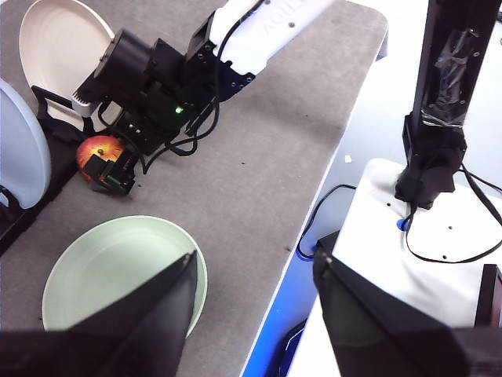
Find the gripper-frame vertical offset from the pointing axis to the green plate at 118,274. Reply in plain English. The up/down move of the end effector in its own frame that lines it up with the green plate at 118,274 is 20.6 centimeters down.
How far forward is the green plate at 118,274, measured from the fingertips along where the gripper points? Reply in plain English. Depth-wise, along the approach, the green plate at 118,274 lies in front of the fingers by 30.7 centimeters.
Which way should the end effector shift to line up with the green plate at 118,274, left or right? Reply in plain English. In the photo, the green plate at 118,274 is found to the left of the gripper.
